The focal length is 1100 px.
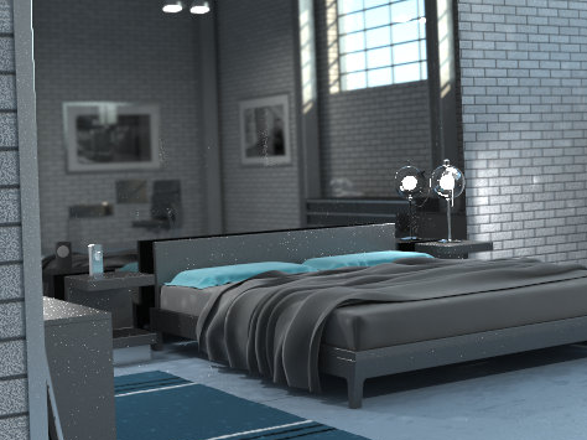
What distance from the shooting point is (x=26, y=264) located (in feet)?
6.95

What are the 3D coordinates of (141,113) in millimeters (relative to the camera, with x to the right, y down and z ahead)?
(-951, -671, 6911)

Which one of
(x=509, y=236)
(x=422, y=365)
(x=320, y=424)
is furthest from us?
(x=509, y=236)

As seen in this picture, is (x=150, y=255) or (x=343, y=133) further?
(x=343, y=133)

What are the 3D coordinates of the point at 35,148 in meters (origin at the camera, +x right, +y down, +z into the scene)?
(-0.49, -0.14, 2.12)

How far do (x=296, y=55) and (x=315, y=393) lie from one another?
9.51ft

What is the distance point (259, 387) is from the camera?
556 centimetres

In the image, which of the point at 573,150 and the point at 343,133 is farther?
the point at 573,150

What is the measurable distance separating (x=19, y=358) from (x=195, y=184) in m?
5.02

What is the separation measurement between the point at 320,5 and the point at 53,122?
2.08 metres

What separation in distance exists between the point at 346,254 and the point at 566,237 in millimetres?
2408

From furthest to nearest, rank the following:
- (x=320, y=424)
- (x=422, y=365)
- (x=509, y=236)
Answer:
(x=509, y=236) > (x=422, y=365) > (x=320, y=424)

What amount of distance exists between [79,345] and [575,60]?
22.0ft

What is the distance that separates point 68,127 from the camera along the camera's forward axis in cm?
667

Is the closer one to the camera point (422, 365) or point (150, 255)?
point (422, 365)

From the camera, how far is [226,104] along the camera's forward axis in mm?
7213

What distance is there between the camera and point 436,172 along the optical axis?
7.83 metres

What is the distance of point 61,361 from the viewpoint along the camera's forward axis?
129 inches

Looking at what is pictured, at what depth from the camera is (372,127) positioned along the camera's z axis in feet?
25.7

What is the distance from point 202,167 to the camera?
7136 millimetres

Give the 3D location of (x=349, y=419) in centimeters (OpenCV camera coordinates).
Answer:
(24, 86, 478)

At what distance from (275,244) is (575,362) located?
2.25m

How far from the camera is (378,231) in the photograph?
769 cm
